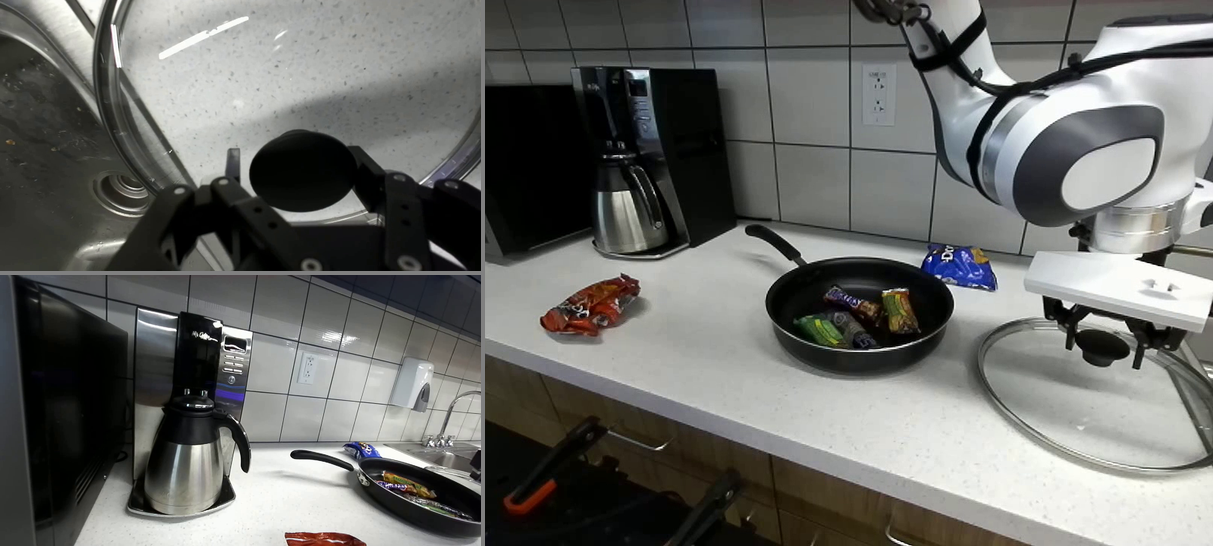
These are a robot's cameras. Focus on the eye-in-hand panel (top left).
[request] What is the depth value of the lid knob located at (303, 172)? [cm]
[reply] approx. 15.1 cm
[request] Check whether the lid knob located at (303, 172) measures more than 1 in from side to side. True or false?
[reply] true
